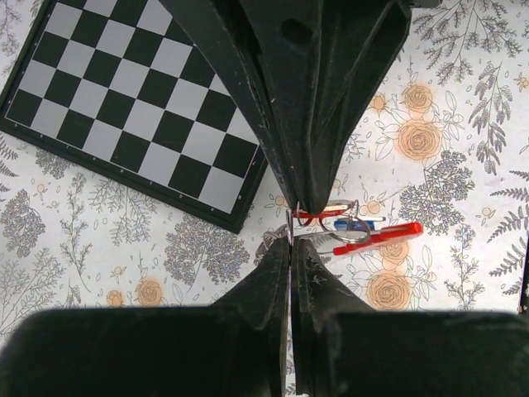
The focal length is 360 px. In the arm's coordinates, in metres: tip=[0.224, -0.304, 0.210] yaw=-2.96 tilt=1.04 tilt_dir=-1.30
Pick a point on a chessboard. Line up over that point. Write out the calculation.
Chessboard: at (115, 98)
Going straight down, the gripper lands at: (329, 254)
Gap right in the image ≈ -0.220 m
Gap up in the image ≈ 0.160 m
Image right, in the arm's axes = (cos(yaw), sin(yaw)) = (cos(-2.96), sin(-2.96)) = (-0.984, -0.181)
Image up, in the arm's axes = (-sin(yaw), cos(yaw)) = (0.181, -0.984)
Move = gap right × image right + gap up × image up = -0.220 × (-0.984, -0.181) + 0.160 × (0.181, -0.984) = (0.245, -0.118) m
Goal = tip + move = (0.224, -0.304) + (0.245, -0.118) = (0.469, -0.422) m
Length of the move = √(0.245² + (-0.118)²) = 0.272 m
Lined up before the move (within 0.02 m)? 0.272 ≥ 0.02, so no
